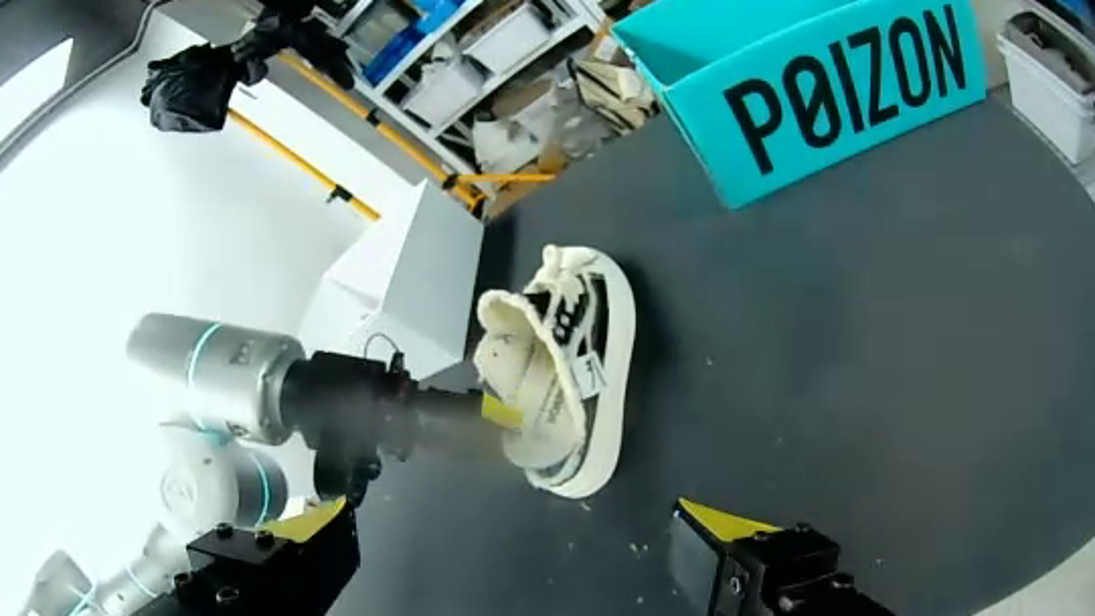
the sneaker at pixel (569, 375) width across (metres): 0.14
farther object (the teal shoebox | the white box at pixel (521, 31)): white box
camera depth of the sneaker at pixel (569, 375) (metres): 0.34
